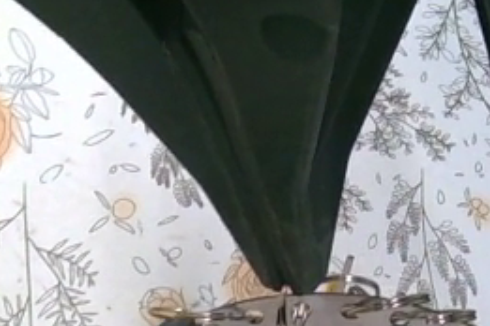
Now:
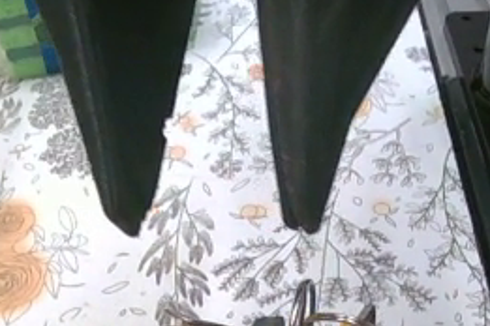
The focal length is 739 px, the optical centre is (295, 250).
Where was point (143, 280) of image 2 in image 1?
[129, 127]
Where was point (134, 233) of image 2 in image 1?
moved
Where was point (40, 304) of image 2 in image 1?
[12, 161]
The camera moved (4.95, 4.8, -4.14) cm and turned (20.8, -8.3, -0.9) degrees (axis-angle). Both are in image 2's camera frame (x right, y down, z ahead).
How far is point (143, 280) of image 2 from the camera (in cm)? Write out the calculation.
In image 1: (129, 127)
Lens distortion: small
Without the rotation = (129, 127) rotated by (-20.8, 8.3, 0.9) degrees = (239, 397)
Parallax in y = 397 - 280 = 117 px
Pixels from centre = 397 - 250 = 147 px
Depth = (focal length × move down - pixels from centre × move ahead) / parallax = (739 × 4.8 - 147 × (-4.14)) / 117 = (3547.2 - (-608.58)) / 117 = 4155.78 / 117 = 35.5 cm
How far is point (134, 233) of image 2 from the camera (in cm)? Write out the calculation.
In image 1: it moved, so can't triangulate
Depth ≈ 16.6 cm
